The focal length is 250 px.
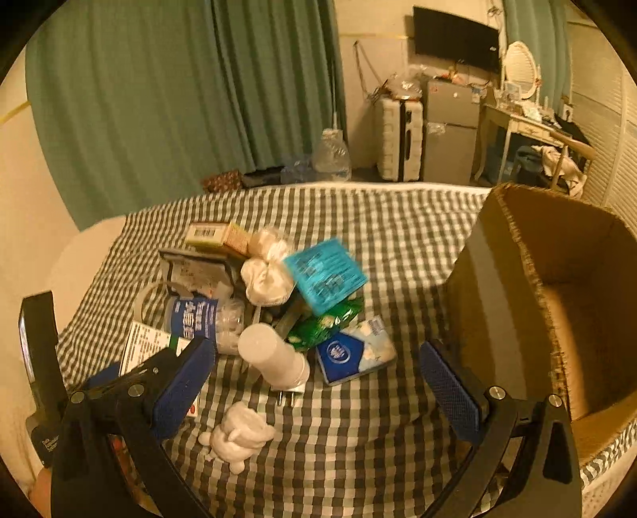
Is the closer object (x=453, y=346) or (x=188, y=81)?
(x=453, y=346)

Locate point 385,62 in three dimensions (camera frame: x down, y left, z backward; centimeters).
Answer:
(-148.7, -49.1, -127.7)

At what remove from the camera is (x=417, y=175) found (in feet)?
5.004

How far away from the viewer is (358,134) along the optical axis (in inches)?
67.82

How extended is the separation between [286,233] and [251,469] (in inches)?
12.88

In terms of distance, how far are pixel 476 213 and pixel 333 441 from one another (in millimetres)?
397

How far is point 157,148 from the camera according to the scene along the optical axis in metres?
0.917

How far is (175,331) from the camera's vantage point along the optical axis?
21.5cm

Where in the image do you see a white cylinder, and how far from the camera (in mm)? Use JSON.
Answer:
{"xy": [275, 355], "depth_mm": 166}

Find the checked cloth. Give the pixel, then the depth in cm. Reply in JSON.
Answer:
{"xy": [398, 247], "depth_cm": 33.6}

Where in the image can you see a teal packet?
(325, 275)

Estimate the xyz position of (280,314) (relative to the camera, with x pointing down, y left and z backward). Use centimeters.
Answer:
(5.1, 4.1, -26.2)

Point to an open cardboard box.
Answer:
(557, 303)

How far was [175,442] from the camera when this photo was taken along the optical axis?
18.1cm

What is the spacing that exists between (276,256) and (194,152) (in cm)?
147.1

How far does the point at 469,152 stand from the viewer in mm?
1344

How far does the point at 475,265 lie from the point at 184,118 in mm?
1620

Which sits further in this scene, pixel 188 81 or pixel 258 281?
pixel 188 81

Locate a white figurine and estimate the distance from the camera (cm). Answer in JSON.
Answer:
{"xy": [239, 434], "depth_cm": 16.8}

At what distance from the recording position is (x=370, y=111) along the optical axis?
1.578m

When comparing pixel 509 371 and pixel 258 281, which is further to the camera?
pixel 258 281

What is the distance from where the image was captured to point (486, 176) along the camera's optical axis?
159.9 centimetres

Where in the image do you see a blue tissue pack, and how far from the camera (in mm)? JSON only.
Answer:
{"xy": [354, 355], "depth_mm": 222}
